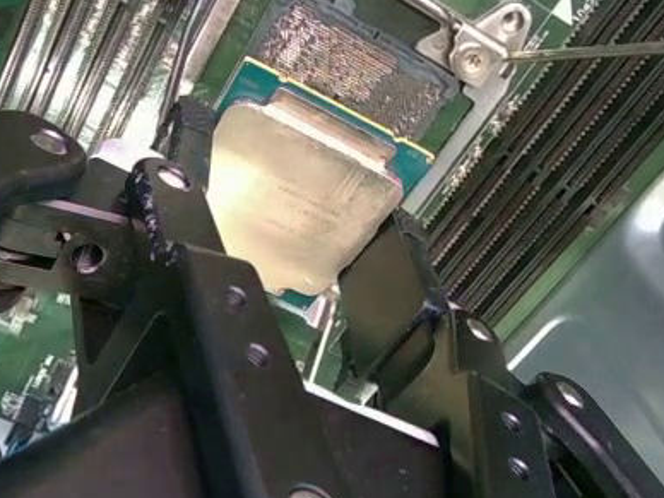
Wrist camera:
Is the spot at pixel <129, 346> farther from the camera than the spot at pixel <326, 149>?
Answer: No
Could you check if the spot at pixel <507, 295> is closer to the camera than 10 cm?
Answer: No
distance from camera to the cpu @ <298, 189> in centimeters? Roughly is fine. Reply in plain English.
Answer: It's 14 cm away.
